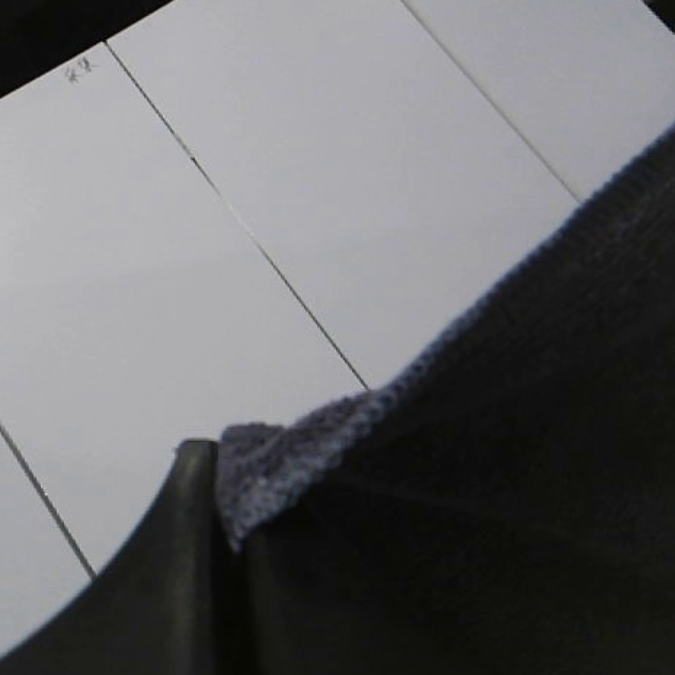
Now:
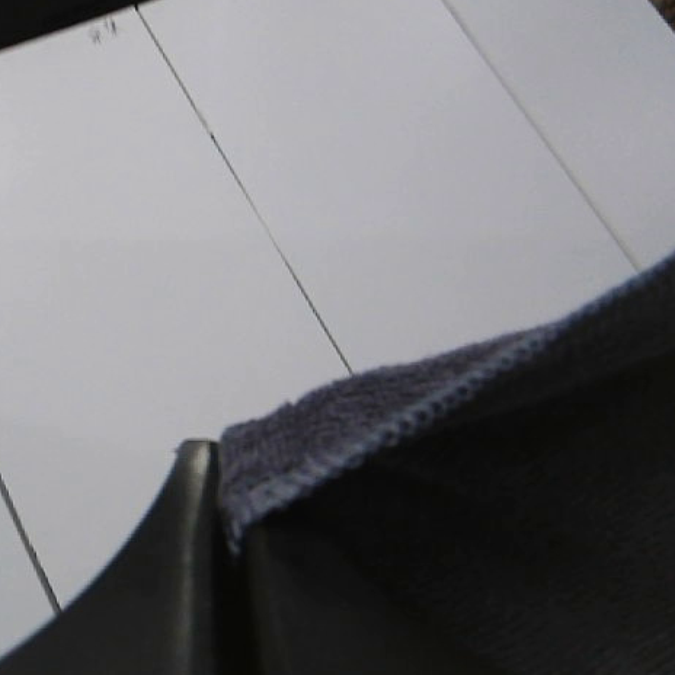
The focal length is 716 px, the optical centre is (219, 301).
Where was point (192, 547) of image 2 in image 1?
on the gripper
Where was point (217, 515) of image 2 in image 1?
on the gripper
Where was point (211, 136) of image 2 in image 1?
[192, 158]
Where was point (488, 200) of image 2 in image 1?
[461, 181]
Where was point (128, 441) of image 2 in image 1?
[156, 454]
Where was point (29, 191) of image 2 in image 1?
[36, 237]
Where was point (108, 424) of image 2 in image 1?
[136, 440]
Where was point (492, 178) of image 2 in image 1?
[463, 159]
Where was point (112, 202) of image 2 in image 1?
[112, 236]
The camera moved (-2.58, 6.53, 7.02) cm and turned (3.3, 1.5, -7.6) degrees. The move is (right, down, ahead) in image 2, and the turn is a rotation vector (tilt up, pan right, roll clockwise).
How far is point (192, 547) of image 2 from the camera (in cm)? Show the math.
Same point in image 1: it moves with the camera, so can't triangulate
Depth by eye ≈ 8.3 cm
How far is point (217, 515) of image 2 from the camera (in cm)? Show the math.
Same point in image 1: it moves with the camera, so can't triangulate
Depth by eye ≈ 9.5 cm
